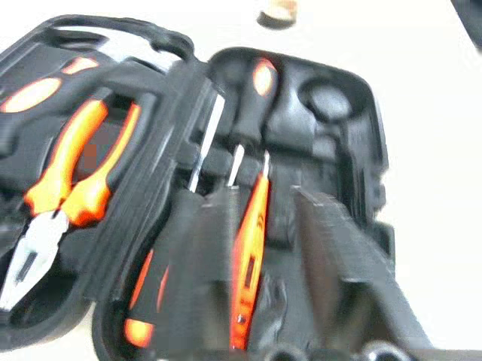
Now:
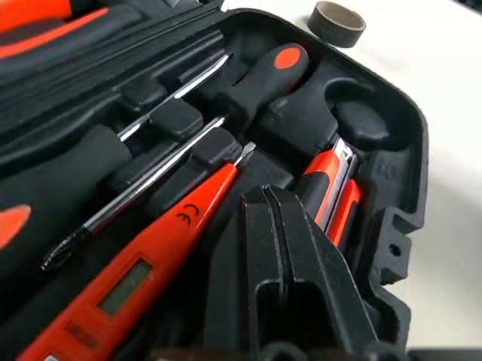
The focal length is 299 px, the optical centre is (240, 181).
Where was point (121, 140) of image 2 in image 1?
[193, 191]
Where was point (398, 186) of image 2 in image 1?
[368, 147]
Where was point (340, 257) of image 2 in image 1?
on the gripper
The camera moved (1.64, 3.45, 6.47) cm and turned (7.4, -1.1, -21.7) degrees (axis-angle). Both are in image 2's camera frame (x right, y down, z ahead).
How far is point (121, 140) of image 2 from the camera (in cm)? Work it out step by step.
In image 1: (193, 191)
Lens distortion: small
With the camera's turn undone = (193, 191) rotated by (-7.4, 1.1, 21.7) degrees = (191, 212)
Disparity in y = 212 - 140 = 72 px
Pixels from centre = 212 - 181 = 31 px
Depth = (focal length * move down - pixels from centre * move ahead) / disparity = (299 * 3.45 - 31 * 6.47) / 72 = (1031.55 - 200.57) / 72 = 830.98 / 72 = 11.5 cm
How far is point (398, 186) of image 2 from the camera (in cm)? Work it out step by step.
In image 1: (368, 147)
Lens distortion: small
With the camera's turn undone = (368, 147) rotated by (-7.4, 1.1, 21.7) degrees = (372, 236)
Disparity in y = 236 - 186 = 50 px
Pixels from centre = 236 - 181 = 55 px
Depth = (focal length * move down - pixels from centre * move ahead) / disparity = (299 * 3.45 - 55 * 6.47) / 50 = (1031.55 - 355.85) / 50 = 675.7 / 50 = 13.5 cm
